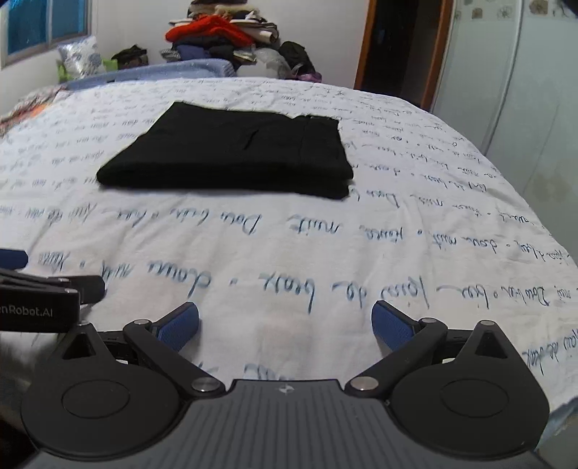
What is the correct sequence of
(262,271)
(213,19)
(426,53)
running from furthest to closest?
(426,53) → (213,19) → (262,271)

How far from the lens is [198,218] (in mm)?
214

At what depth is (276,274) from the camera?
0.18 m

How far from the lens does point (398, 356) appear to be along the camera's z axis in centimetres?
6.7

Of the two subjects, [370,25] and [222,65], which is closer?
[222,65]

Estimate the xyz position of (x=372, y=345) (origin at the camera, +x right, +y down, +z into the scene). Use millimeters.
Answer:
(49, 61, 147)

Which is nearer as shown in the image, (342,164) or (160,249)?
(160,249)

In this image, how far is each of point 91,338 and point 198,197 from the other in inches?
7.32

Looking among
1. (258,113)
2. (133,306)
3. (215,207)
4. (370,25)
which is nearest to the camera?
(133,306)

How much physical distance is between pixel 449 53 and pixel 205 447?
1844mm

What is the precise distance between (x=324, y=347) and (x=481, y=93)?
4.123 ft

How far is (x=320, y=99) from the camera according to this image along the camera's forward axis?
49.4cm

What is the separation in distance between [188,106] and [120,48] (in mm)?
3293

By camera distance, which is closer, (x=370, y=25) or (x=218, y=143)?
(x=218, y=143)

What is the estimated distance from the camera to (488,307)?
0.16 metres

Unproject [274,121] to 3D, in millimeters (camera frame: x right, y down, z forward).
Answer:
(-20, -161, 324)

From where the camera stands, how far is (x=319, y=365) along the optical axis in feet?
0.45

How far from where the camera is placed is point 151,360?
64 millimetres

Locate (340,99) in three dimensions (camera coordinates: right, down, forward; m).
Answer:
(0.110, -0.315, 0.515)

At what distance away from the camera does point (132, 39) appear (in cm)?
205.4

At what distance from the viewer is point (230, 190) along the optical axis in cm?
24.5

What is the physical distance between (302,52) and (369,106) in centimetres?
213.7

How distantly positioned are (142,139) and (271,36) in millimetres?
2250
